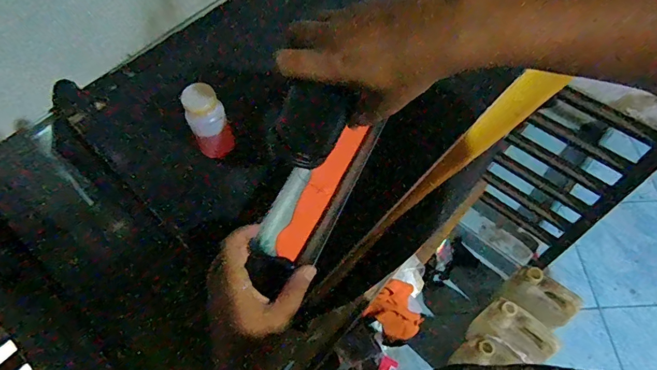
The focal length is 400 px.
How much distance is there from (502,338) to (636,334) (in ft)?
1.971

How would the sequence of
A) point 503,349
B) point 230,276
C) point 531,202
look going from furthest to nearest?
1. point 531,202
2. point 503,349
3. point 230,276

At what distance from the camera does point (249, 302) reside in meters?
0.362

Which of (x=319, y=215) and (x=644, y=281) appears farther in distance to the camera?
(x=644, y=281)

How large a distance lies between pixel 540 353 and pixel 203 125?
1.074m

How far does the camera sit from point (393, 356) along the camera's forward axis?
133.0 cm

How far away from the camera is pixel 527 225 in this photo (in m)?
1.341

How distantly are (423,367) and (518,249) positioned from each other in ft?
1.675

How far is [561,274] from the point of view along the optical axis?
144.3 centimetres

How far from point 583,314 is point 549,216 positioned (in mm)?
398

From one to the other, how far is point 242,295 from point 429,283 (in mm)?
1183

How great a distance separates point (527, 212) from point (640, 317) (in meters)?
0.563

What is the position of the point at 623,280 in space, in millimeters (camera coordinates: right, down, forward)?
(1045, 339, 1434)

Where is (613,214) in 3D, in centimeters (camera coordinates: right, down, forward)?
(109.2, 11.4, 155.3)

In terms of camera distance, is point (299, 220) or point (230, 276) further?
point (299, 220)

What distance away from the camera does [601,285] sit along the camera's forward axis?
56.30 inches

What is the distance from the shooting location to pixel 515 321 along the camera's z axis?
110.8 cm

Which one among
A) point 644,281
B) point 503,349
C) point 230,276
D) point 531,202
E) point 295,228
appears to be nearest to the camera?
point 230,276

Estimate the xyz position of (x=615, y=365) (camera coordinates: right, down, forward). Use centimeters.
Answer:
(93.5, 58.7, 132.1)

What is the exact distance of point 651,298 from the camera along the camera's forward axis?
1.405 meters

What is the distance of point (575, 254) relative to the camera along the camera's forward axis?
4.845ft

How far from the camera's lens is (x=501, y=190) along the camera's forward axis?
1.336 meters
